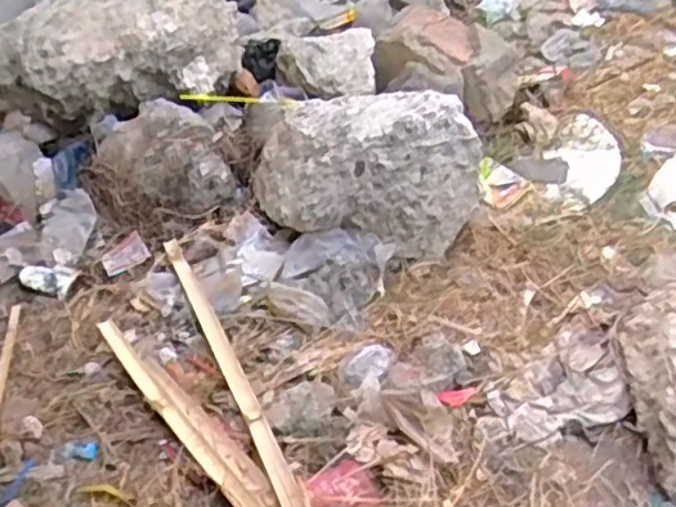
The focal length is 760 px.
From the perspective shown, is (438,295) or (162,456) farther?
(438,295)

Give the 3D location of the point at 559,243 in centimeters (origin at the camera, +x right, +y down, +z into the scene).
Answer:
(34.5, -1.5, 118.6)

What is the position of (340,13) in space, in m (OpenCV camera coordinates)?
(0.006, -0.509, 1.614)

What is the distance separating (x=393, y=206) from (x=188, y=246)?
332 mm

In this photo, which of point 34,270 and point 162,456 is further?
point 34,270

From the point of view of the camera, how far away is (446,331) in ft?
3.501

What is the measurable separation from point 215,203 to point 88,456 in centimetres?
45.6

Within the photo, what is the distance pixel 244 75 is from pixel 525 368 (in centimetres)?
74.9

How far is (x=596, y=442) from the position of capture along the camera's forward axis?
93.8 centimetres

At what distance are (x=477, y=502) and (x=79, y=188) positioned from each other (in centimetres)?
84.1

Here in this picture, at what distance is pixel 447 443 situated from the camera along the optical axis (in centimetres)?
92.8

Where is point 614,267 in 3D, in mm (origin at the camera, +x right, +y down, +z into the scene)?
(418, 20, 1148)

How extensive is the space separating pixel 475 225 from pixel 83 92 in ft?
2.276

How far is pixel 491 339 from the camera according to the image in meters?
1.074

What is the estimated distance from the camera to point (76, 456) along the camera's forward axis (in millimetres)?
947

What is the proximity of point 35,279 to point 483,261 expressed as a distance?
2.307 ft

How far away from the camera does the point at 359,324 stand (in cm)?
108.3

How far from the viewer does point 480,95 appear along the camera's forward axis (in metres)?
1.323

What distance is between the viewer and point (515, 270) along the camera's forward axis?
115.2cm

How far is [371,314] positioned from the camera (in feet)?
3.606

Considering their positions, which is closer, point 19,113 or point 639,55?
point 19,113

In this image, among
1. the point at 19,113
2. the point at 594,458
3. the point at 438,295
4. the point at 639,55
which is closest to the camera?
the point at 594,458

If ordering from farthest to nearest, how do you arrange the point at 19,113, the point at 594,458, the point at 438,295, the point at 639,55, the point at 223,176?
the point at 639,55, the point at 19,113, the point at 223,176, the point at 438,295, the point at 594,458
